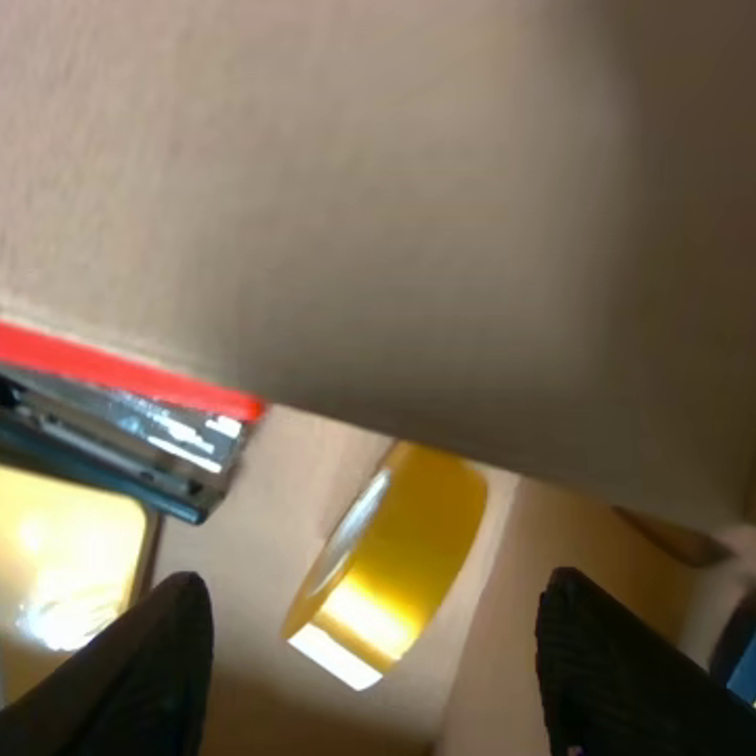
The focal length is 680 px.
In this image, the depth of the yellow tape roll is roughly 14 cm.
